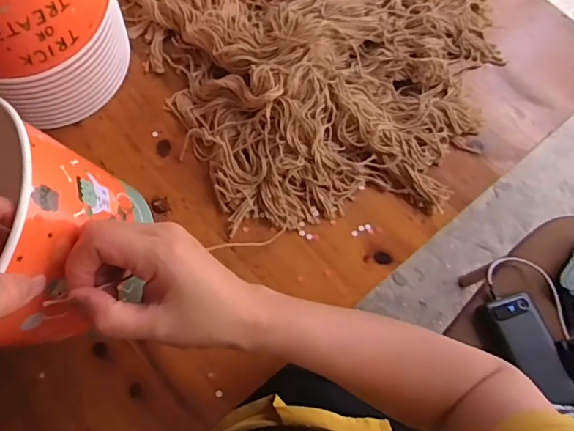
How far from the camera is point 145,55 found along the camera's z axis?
1.628ft

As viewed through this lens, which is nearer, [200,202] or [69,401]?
[69,401]

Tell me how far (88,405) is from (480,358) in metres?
0.31

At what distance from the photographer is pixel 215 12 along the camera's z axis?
0.49 meters

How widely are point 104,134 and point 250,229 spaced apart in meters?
0.17

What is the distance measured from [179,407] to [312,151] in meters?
0.25

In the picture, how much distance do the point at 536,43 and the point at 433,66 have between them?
0.490 feet

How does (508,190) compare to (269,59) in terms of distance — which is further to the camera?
(508,190)

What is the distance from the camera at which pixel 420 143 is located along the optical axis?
0.49 metres

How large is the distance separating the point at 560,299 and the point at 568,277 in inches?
3.12

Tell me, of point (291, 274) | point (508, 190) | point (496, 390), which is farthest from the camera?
point (508, 190)

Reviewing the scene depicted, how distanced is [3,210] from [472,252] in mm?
1131

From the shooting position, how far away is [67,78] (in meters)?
0.42

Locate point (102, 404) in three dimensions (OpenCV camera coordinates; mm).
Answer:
(-153, 156, 401)

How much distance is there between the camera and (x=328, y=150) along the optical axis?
464 mm

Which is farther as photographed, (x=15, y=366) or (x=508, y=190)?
(x=508, y=190)

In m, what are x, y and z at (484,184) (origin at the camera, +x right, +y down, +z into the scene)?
(0.183, -0.030, 0.507)

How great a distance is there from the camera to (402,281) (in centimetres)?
118.2

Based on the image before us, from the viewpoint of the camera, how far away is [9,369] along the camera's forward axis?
396 mm

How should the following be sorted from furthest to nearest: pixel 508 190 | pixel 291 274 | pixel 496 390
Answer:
pixel 508 190, pixel 291 274, pixel 496 390

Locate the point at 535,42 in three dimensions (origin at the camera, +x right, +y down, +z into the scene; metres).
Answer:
(0.260, -0.185, 0.575)

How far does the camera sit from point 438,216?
481 mm

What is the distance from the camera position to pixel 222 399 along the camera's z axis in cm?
41.4
